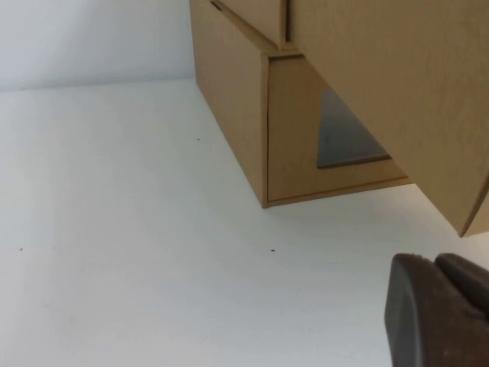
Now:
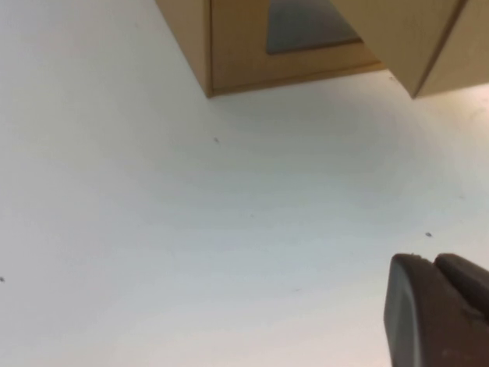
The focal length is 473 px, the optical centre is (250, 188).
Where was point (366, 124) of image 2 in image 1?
[415, 234]
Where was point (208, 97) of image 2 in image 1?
[264, 208]
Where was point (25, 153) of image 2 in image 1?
[101, 263]
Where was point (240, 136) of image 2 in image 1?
[294, 246]
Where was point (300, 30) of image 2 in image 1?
[348, 147]
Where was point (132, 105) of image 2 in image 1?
[195, 215]
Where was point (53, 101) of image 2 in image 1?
[126, 212]
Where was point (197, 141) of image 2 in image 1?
[255, 251]
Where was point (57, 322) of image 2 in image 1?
out of view
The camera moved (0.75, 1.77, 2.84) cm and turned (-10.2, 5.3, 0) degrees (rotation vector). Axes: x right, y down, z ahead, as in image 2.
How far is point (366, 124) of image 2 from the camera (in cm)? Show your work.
Match in image 1: (415, 234)
Lens distortion: small
Corrected for the turn = (415, 234) rotated by (10.2, -5.3, 0) degrees = (367, 149)
Disparity in y = 149 − 124 = 25 px
Pixels from centre = 149 − 188 = -39 px
Depth = (focal length × move down − pixels from centre × move ahead) ÷ disparity = (473 × 1.77 − (-39) × 2.84) ÷ 25 = (837.21 − (-110.76)) ÷ 25 = 947.97 ÷ 25 = 37.9 cm
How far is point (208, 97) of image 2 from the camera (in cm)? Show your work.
Match in image 1: (264, 208)
Lens distortion: small
Corrected for the turn = (264, 208) rotated by (10.2, -5.3, 0) degrees = (220, 123)
Disparity in y = 123 − 97 = 26 px
Pixels from centre = 123 − 188 = -65 px
Depth = (focal length × move down − pixels from centre × move ahead) ÷ disparity = (473 × 1.77 − (-65) × 2.84) ÷ 26 = (837.21 − (-184.6)) ÷ 26 = 1021.81 ÷ 26 = 39.3 cm
